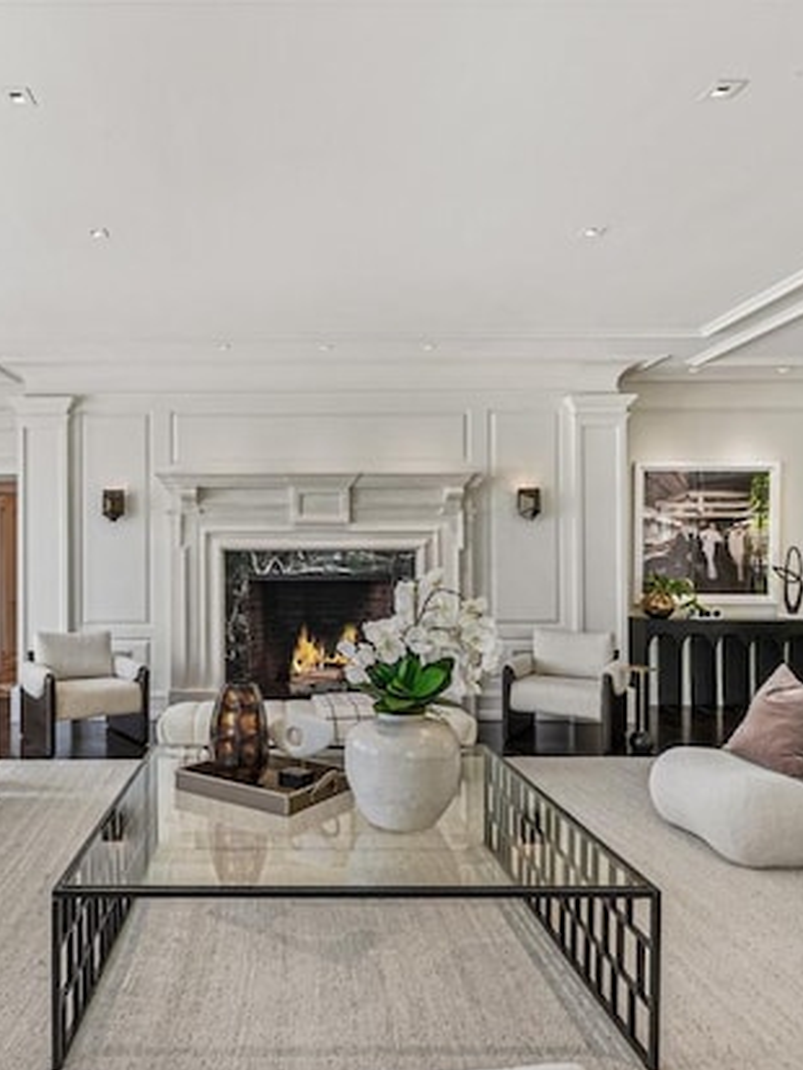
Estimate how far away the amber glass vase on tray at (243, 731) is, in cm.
309.2
